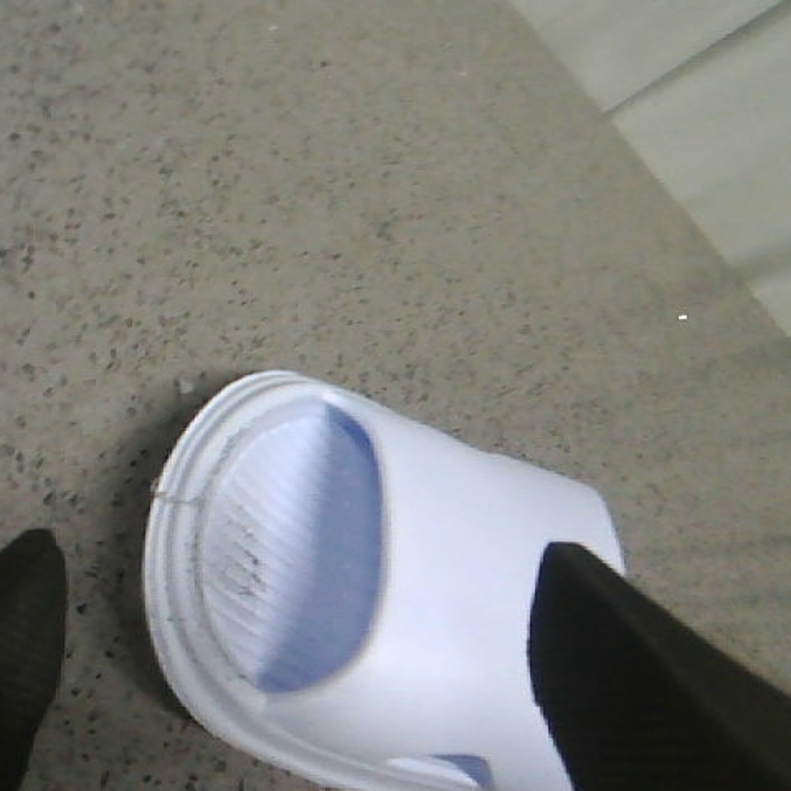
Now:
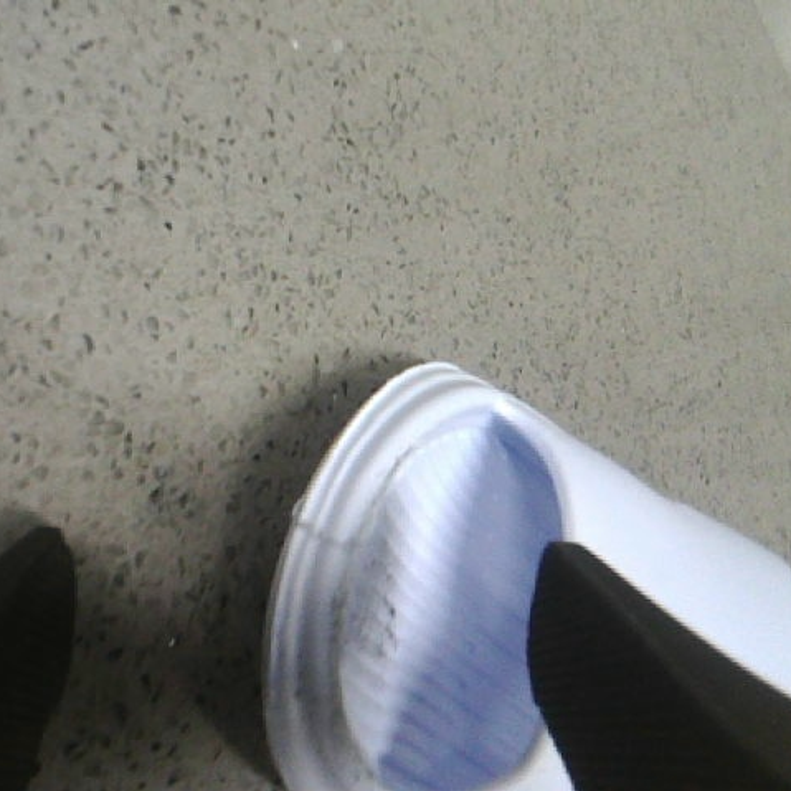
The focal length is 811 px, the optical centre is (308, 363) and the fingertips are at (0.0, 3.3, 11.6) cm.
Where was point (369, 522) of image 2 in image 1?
[216, 489]
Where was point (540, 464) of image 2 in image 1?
[366, 436]
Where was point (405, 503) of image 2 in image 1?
[256, 477]
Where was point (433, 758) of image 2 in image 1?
[307, 674]
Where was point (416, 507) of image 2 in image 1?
[269, 481]
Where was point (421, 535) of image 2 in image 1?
[278, 504]
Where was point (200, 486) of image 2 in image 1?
[87, 489]
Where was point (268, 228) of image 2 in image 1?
[118, 287]
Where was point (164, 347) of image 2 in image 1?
[40, 386]
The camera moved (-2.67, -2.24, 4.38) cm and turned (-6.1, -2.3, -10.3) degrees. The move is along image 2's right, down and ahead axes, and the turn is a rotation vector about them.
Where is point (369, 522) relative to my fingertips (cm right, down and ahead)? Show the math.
Same point in image 1: (216, 489)
Lens distortion: small
Without the rotation = (216, 489) rotated by (6.1, 2.3, 10.3) degrees = (236, 387)
Parallax in y = 387 - 522 = -135 px
Pixels from centre = 387 - 363 = 24 px
Depth = (focal length * move down - pixels from centre * move ahead) / parallax = (811 * (-2.24) - 24 * 4.38) / (-135) = (-1816.64 - 105.12) / (-135) = -1921.76 / (-135) = 14.2 cm
Right of the camera = (x - centre x) * depth / focal length = (369 - 308) * 14.2 / 811 = 1.1 cm
Down from the camera = (y - centre y) * depth / focal length = (522 - 363) * 14.2 / 811 = 2.8 cm
Offset = (right, down, depth) - fingertips = (1.1, 2.8, 14.2) - (0.0, 3.3, 11.6) = (1.1, -0.5, 2.6) cm
Between the fingers? no
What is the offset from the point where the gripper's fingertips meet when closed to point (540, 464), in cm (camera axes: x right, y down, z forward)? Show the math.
Same point in image 1: (366, 436)
Lens distortion: small
Without the rotation = (366, 436) rotated by (6.1, 2.3, 10.3) degrees = (392, 362)
Parallax in x = 392 - 540 = -148 px
Pixels from centre = 392 - 308 = 84 px
Depth = (focal length * move right - pixels from centre * move ahead) / parallax = (811 * (-2.67) - 84 * 4.38) / (-148) = (-2165.37 - 367.92) / (-148) = -2533.29 / (-148) = 17.1 cm
Right of the camera = (x - centre x) * depth / focal length = (540 - 308) * 17.1 / 811 = 4.9 cm
Down from the camera = (y - centre y) * depth / focal length = (464 - 363) * 17.1 / 811 = 2.1 cm
Offset = (right, down, depth) - fingertips = (4.9, 2.1, 17.1) - (0.0, 3.3, 11.6) = (4.9, -1.2, 5.5) cm
Between the fingers? no
